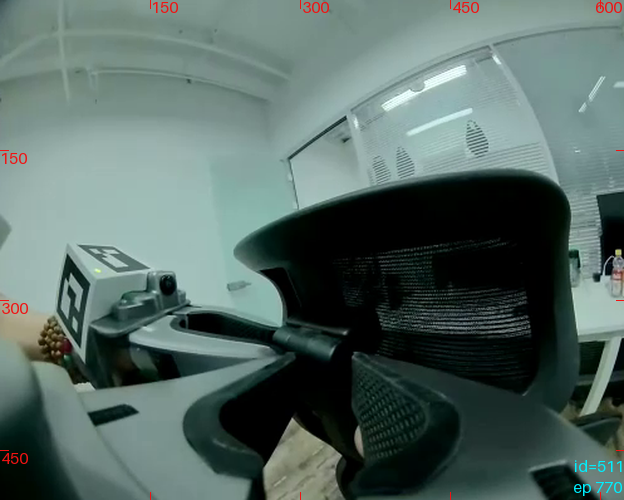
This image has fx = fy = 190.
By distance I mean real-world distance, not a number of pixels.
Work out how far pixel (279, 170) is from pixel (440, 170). 170 cm
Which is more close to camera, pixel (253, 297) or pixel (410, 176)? pixel (410, 176)
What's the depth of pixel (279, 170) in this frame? 217 cm
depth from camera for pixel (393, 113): 127 cm
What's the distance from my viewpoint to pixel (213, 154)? 181 cm
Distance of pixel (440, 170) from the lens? 113 cm
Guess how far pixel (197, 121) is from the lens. 173 cm
